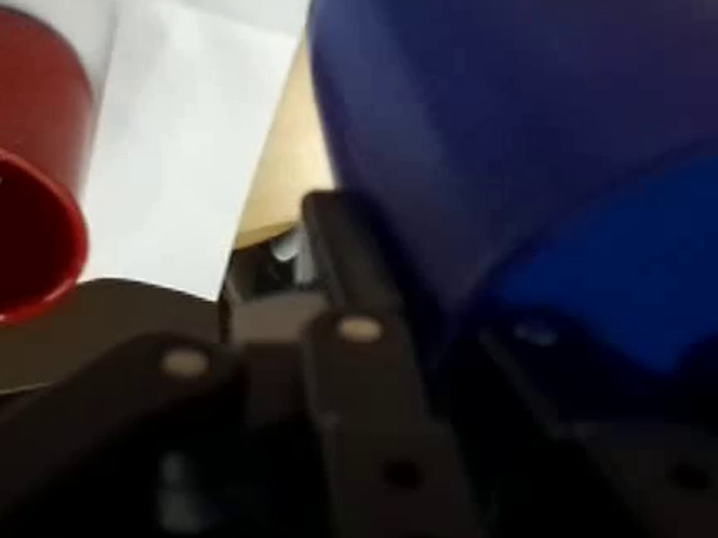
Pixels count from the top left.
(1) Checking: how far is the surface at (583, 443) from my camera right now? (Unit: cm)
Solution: about 10.9cm
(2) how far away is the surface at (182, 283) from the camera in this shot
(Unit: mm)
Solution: about 531mm
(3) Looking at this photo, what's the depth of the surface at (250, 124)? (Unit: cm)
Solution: about 46.1cm
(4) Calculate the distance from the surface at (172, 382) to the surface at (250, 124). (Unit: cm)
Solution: about 35.2cm
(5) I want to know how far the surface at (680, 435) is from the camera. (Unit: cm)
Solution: about 10.9cm
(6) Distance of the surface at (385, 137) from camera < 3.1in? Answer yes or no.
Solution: no
